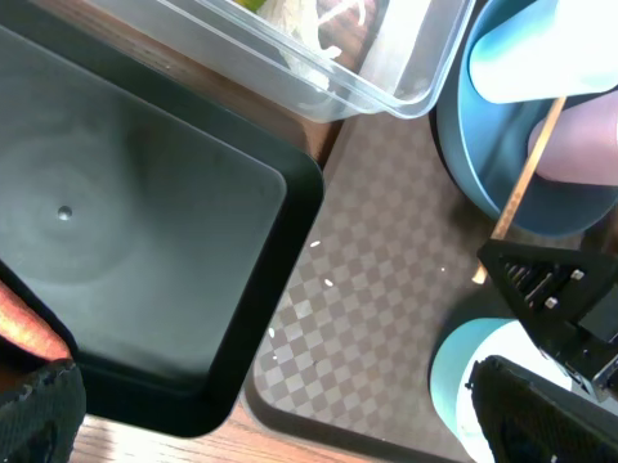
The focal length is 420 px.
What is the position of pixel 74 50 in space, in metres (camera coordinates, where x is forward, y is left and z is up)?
(0.226, 0.134, 0.103)

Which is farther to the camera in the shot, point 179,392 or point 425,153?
point 425,153

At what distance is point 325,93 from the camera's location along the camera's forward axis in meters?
0.235

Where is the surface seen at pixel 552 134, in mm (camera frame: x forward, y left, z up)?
(359, -199, 80)

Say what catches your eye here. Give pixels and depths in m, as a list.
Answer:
- black tray [119, 219]: 0.252 m

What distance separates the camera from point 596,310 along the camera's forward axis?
22.6 centimetres

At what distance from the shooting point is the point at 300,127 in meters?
0.297

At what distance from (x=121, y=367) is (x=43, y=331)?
0.177 feet

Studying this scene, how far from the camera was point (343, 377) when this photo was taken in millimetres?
325

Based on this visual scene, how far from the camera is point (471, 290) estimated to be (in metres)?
0.373

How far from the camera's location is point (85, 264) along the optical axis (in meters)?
0.245

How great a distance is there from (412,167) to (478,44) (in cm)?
10.7

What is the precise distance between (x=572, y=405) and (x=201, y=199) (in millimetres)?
235

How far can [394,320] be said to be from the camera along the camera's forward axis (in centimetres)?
34.2

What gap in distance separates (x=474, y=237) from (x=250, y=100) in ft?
0.729

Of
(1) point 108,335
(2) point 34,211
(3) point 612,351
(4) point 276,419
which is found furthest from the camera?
(4) point 276,419

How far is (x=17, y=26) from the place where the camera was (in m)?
0.218

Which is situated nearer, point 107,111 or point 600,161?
point 107,111
